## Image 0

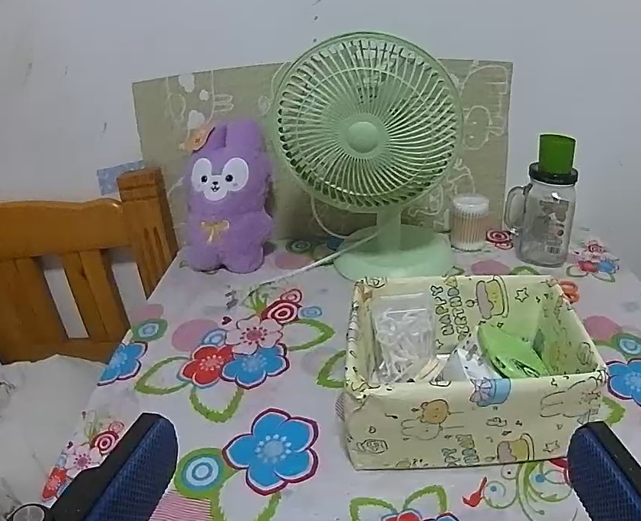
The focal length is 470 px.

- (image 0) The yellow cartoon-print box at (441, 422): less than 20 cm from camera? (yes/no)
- No
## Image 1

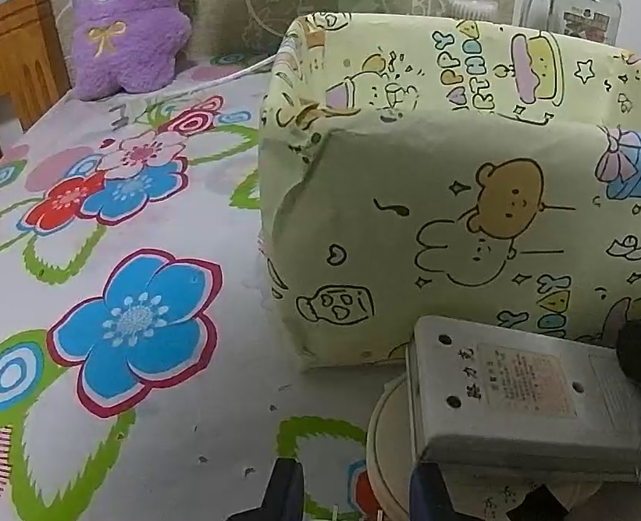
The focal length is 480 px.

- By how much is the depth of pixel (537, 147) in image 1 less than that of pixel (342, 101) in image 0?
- 37.5 cm
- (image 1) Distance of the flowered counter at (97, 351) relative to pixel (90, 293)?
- 4.3 cm
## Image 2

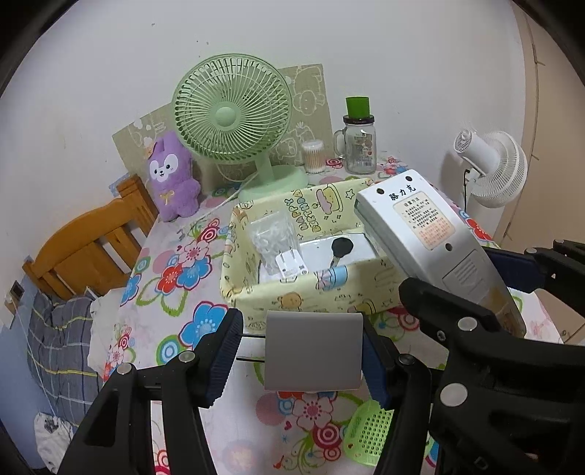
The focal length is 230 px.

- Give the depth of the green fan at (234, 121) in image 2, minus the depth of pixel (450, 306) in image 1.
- 16.2 cm
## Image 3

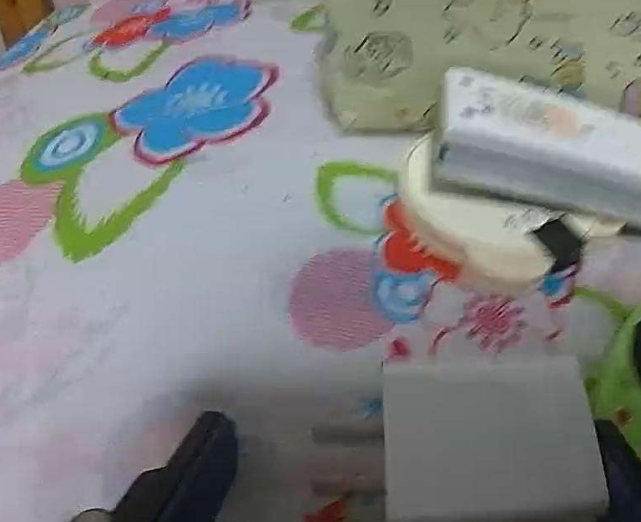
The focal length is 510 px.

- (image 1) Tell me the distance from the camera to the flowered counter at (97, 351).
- 19.0 cm
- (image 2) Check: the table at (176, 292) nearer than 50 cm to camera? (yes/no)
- Yes
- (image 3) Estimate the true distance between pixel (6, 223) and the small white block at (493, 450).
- 20.6 cm
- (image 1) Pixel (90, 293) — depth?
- 22.1 cm
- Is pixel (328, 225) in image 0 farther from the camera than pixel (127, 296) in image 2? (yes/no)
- Yes
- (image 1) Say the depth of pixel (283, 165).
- 11.8 cm
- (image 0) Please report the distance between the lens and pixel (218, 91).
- 68.5 cm
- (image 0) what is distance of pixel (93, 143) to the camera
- 72.0 cm
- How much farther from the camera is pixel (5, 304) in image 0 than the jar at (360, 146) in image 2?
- 37.9 cm
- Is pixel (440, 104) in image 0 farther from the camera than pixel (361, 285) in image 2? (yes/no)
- Yes
